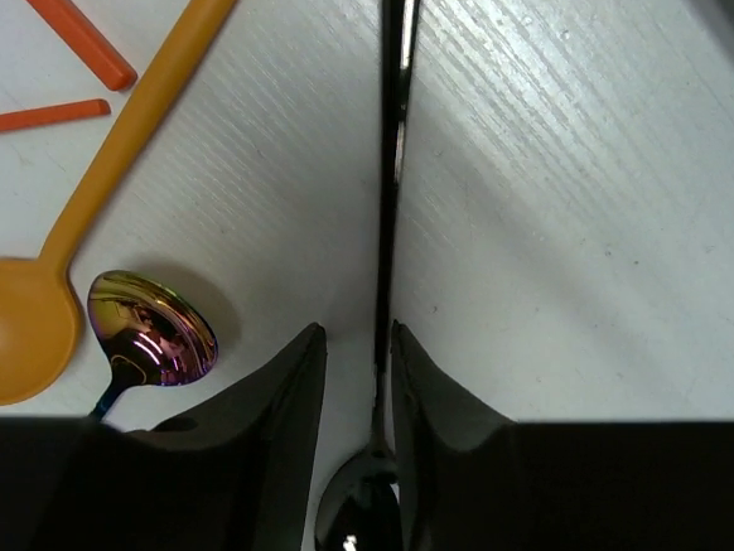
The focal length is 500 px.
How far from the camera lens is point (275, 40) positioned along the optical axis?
122 millimetres

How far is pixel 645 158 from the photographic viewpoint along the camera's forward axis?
0.413ft

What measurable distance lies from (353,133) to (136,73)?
57 millimetres

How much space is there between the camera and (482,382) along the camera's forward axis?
0.154 metres

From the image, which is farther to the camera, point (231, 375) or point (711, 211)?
point (231, 375)

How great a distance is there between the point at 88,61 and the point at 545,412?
0.163m

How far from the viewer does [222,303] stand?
0.150 meters

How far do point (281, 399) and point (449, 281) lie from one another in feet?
0.228

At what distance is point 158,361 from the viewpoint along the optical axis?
0.133 metres

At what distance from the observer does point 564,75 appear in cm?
12.0

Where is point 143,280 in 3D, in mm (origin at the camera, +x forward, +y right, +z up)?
(128, -58, -1)

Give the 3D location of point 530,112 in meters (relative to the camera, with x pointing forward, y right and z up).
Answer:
(0.124, 0.041, 0.041)

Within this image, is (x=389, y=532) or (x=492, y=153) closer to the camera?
(x=492, y=153)

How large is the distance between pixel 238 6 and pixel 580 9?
82mm

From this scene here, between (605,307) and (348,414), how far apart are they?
0.282 feet

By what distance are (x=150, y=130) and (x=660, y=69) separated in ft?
0.424

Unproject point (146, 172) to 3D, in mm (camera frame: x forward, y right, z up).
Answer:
(137, -60, 28)

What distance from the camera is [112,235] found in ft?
0.472

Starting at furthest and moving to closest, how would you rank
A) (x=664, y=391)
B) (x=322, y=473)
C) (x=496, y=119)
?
(x=322, y=473) → (x=664, y=391) → (x=496, y=119)

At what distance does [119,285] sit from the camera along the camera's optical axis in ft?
0.418

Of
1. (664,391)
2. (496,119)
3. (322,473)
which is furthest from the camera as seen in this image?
(322,473)

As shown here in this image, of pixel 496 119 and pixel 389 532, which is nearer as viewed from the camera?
pixel 496 119

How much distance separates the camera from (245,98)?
0.128 m
